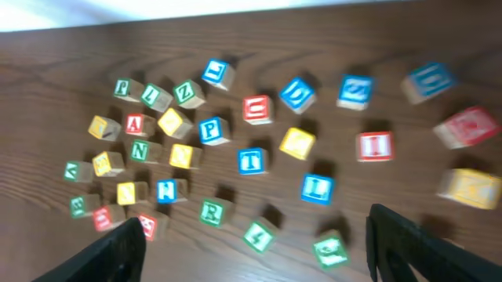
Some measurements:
The yellow block at (299, 140) has a width of 1.2 inches.
In this image, the depth of the green-framed cube at (189, 94) is roughly 14.0 inches.
The distance of the yellow block at (299, 140) from the green-framed cube at (189, 94) is about 6.5 inches.
